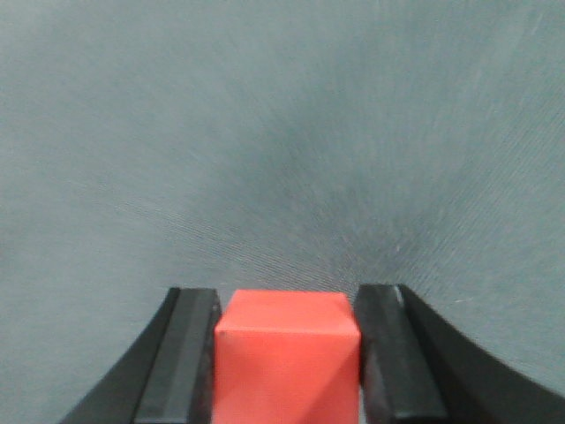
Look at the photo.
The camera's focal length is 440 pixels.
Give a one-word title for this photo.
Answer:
Grasp
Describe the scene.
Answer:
A dark two-fingered gripper holds a bright red, block-like object at the bottom of the view. Behind it is a plain, blurry grey-green surface with some faint marks. Nothing else stands out.
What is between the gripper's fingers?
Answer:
A red block-like object
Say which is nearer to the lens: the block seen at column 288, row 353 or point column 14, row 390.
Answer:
the block seen at column 288, row 353
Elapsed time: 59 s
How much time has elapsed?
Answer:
59 seconds
